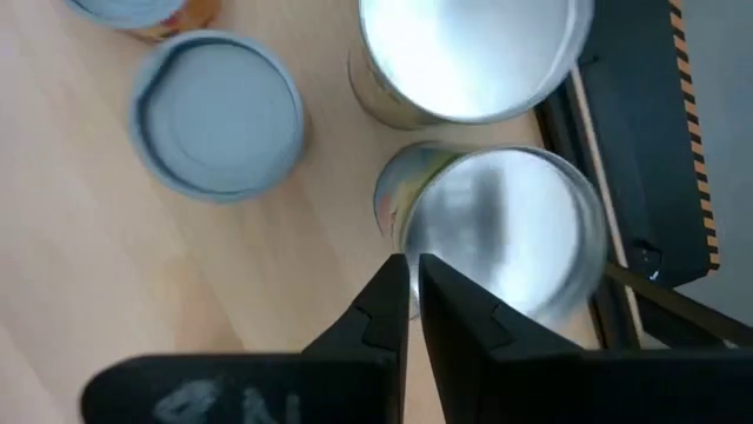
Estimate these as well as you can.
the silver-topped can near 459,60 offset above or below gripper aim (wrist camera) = up: 5.8 cm
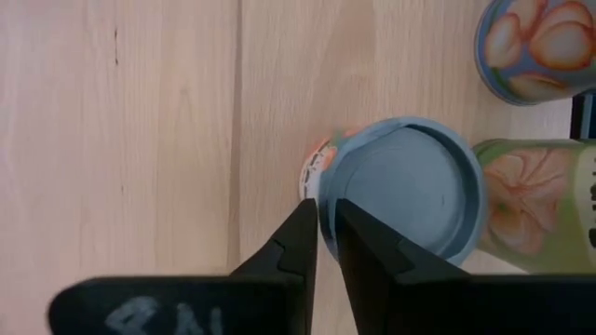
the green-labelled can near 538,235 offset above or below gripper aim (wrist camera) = down: 1.1 cm
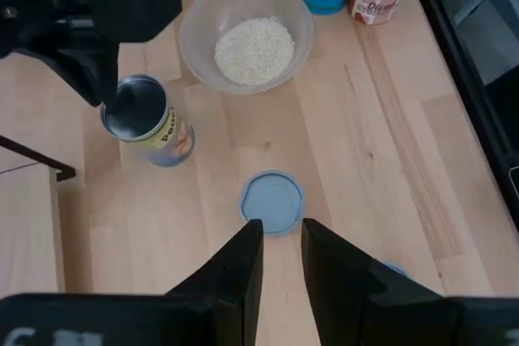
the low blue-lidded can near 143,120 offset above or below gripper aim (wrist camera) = up: 0.4 cm
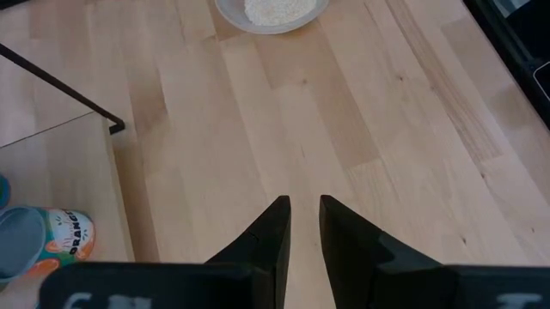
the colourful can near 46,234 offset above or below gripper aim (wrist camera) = down: 8.8 cm
